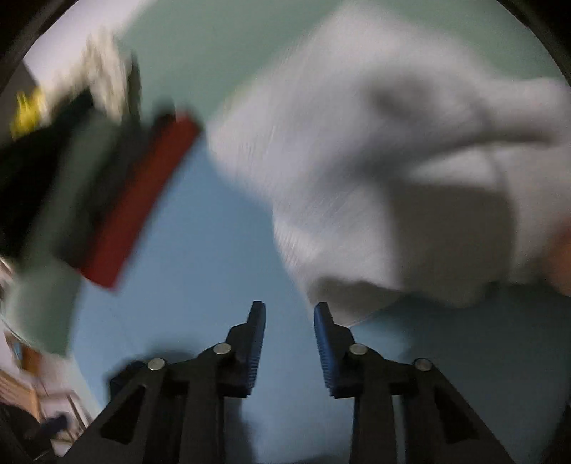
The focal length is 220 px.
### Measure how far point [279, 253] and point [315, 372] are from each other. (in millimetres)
97 millimetres

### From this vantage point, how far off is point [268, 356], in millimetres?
143 millimetres

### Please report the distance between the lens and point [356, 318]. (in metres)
0.134 metres

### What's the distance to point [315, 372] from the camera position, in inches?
5.0 inches

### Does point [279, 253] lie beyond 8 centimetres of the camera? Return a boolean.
true

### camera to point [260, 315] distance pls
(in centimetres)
10.1 centimetres

